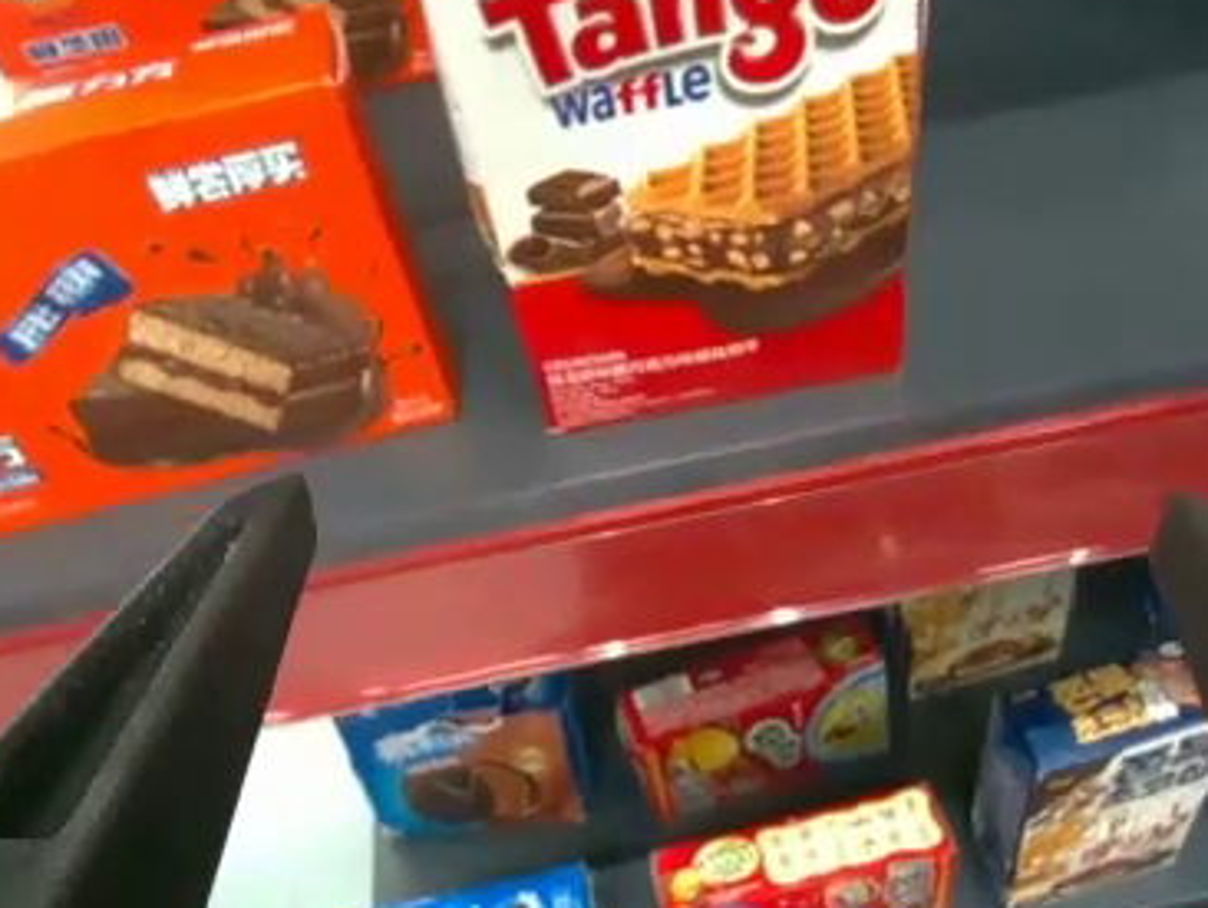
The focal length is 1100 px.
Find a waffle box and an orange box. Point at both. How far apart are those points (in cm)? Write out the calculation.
Waffle box: pixel (691, 170), depth ≈ 23.7 cm
Orange box: pixel (37, 282), depth ≈ 24.7 cm
Gap in the image plane ≈ 15.0 cm
Depth gap = 24.7 − 23.7 = 1.0 cm
Straight-line distance = √(gap in the image plane² + depth gap²) = √(15.0² + 1.0²) = 15.0 cm
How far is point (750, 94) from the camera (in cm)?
22.6
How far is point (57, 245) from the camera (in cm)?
24.1
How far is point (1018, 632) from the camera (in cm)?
63.2
